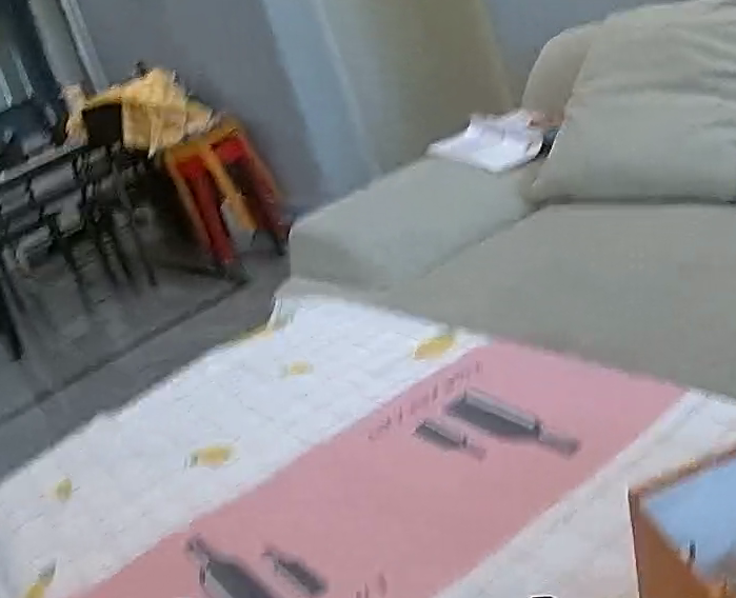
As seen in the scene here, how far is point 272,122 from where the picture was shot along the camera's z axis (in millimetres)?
2947

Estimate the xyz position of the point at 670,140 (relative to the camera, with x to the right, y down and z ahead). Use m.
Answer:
(0.456, -0.254, 1.128)

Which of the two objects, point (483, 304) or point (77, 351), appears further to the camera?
point (77, 351)

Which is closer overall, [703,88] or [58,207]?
[703,88]

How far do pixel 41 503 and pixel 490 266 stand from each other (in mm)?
695

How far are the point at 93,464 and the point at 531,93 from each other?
1.183 metres

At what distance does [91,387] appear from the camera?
2.543m

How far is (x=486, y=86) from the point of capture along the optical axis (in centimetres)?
310.3

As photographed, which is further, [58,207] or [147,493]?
[58,207]

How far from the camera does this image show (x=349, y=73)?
284.2 cm

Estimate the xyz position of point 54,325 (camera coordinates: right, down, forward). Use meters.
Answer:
(-1.445, 0.090, 3.440)

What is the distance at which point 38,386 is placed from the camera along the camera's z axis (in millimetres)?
2709

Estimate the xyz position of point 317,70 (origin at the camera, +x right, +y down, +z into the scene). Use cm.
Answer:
(-17.9, -83.3, 276.5)

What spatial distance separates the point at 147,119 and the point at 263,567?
8.790 feet

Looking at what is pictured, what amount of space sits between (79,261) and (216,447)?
3770 millimetres

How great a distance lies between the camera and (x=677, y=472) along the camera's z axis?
0.417m

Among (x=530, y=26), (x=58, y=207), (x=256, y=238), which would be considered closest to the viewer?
(x=530, y=26)

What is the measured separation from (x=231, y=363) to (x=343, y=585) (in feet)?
1.785

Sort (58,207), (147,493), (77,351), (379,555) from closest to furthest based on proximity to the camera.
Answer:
1. (379,555)
2. (147,493)
3. (77,351)
4. (58,207)

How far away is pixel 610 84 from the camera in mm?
1265

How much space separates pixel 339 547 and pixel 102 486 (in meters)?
0.371

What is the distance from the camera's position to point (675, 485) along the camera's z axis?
0.415 metres

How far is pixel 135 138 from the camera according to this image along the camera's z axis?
306.6 cm
